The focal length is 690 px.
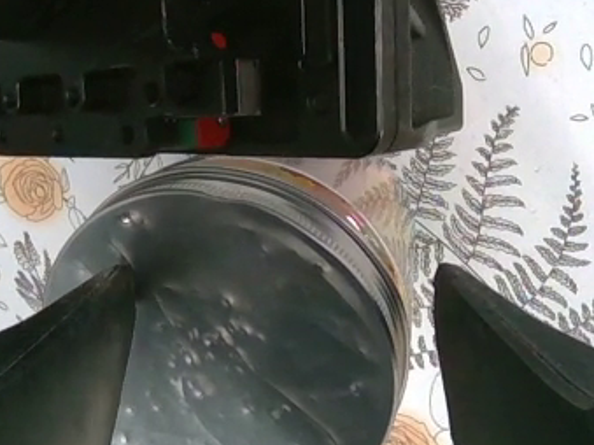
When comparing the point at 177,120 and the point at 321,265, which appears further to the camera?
the point at 321,265

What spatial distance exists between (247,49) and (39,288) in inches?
7.85

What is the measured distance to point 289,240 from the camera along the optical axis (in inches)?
5.42

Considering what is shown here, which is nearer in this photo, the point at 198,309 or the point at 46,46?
the point at 46,46

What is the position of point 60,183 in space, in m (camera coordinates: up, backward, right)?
(0.015, -0.265, -0.092)

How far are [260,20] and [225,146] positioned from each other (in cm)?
2.2

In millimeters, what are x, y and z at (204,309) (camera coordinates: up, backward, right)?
(-18, -147, -20)

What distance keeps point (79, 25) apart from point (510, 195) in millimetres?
166

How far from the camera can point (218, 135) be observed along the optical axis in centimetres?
11.7

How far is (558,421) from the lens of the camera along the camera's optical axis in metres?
0.080

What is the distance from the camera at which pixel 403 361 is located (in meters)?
0.153

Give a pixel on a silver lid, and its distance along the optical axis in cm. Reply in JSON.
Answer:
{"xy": [239, 353], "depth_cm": 14.8}

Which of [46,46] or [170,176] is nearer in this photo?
[46,46]

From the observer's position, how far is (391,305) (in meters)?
0.146

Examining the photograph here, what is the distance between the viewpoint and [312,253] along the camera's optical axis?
13.7cm

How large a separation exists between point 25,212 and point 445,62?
183 millimetres

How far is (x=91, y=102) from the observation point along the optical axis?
0.117m

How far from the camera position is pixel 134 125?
0.116 meters
